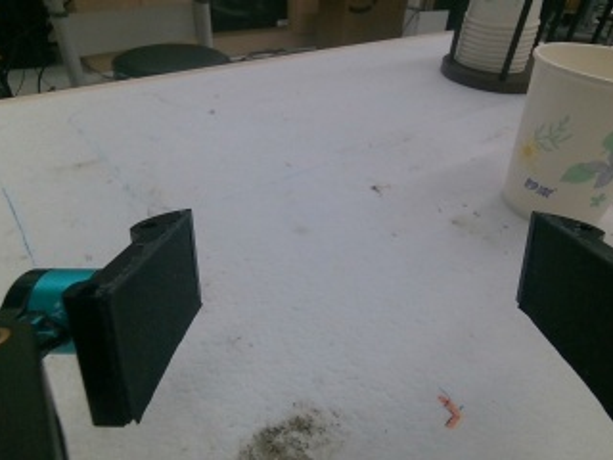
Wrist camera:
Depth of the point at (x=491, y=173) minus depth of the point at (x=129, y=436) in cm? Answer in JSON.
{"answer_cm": 13.9}
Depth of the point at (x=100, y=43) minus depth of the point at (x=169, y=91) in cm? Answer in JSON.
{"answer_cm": 122.4}
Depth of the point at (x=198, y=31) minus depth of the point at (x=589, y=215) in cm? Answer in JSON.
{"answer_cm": 165.8}
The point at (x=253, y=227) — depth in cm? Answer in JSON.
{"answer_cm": 21.1}
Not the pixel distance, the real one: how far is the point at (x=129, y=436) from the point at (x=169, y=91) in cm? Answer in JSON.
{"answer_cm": 30.1}
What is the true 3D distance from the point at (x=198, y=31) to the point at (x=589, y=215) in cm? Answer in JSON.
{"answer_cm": 197.9}
